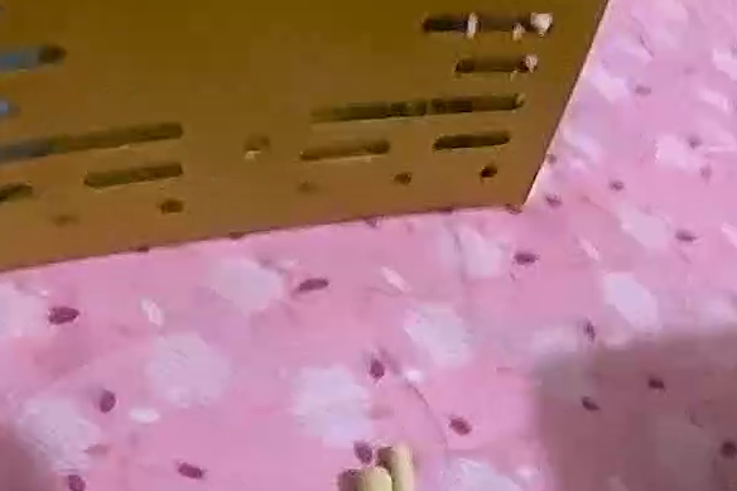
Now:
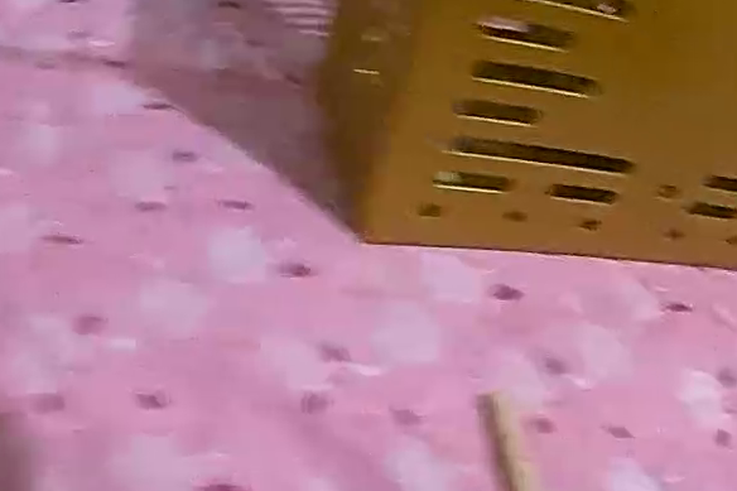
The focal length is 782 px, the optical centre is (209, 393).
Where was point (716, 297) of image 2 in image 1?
[384, 257]
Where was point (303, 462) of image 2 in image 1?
out of view
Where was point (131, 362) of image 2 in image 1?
out of view
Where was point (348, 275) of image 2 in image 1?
out of view
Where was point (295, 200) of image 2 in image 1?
out of view
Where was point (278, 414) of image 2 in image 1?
out of view
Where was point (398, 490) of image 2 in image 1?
out of view
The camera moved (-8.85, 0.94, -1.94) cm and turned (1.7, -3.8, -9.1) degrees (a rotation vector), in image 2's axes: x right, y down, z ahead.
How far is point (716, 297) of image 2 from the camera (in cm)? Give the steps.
In image 1: (384, 257)
Lens distortion: too large to triangulate
Depth by eye ≈ 18.3 cm
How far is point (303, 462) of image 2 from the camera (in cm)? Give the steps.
In image 1: out of view, so can't triangulate
Depth by eye ≈ 15.0 cm
